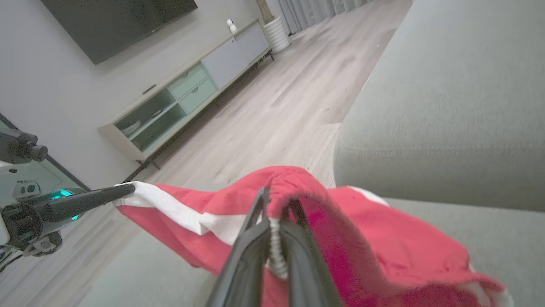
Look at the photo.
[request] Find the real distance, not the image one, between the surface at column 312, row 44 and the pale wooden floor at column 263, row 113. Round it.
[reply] 1.38 m
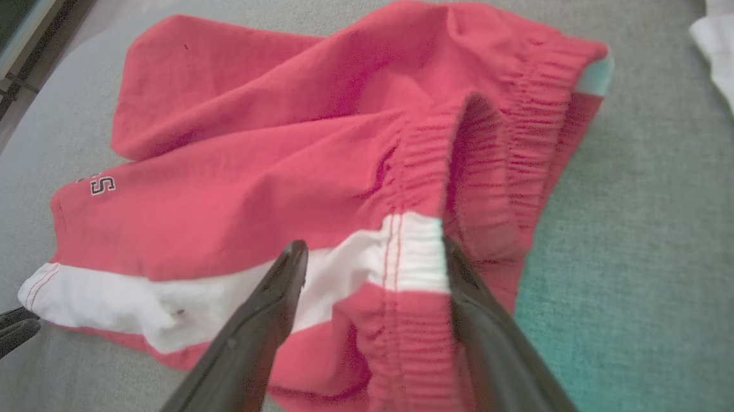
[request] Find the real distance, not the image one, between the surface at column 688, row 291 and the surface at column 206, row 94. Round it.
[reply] 0.22 m
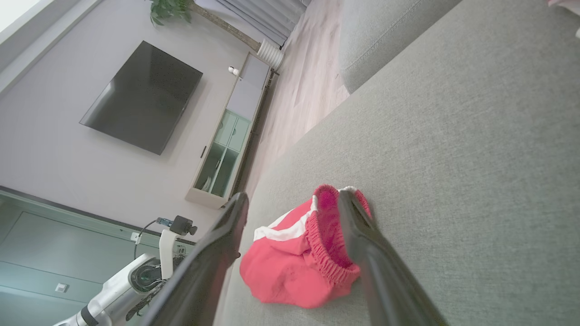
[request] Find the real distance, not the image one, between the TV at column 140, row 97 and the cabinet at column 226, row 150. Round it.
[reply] 1.05 m
